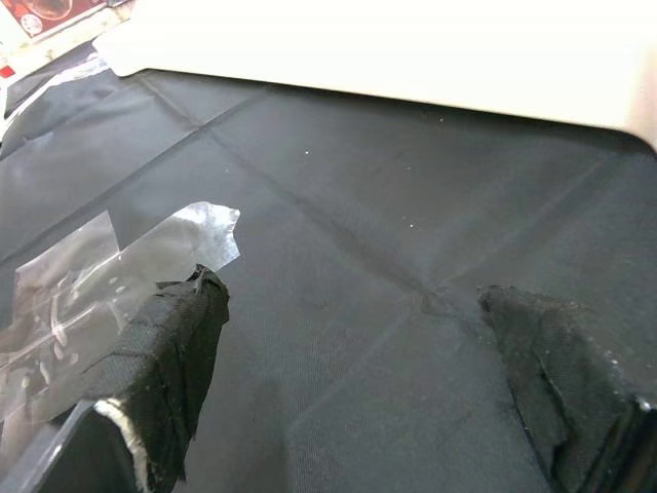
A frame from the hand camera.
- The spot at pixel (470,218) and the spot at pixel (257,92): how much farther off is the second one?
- 140 millimeters
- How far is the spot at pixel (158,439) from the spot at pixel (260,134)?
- 212 millimeters
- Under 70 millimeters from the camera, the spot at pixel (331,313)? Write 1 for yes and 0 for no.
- 0
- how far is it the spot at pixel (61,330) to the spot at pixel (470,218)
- 188 millimeters
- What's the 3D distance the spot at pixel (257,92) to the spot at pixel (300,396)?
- 231 millimeters
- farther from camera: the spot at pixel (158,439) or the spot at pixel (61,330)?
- the spot at pixel (61,330)
